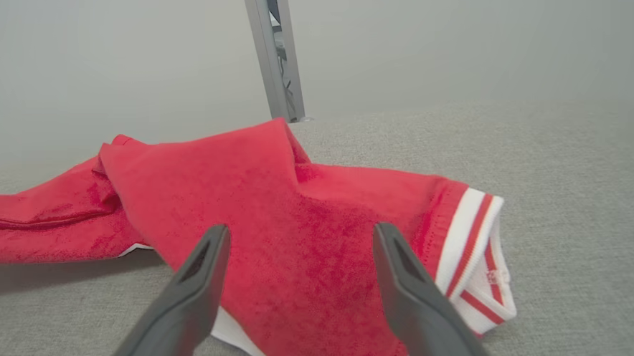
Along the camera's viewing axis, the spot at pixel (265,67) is 65.3 centimeters out.
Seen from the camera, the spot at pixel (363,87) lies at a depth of 68.0 centimeters.
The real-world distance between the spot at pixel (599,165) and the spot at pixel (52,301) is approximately 37.1 centimeters.
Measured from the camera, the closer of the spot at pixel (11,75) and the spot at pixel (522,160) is the spot at pixel (522,160).
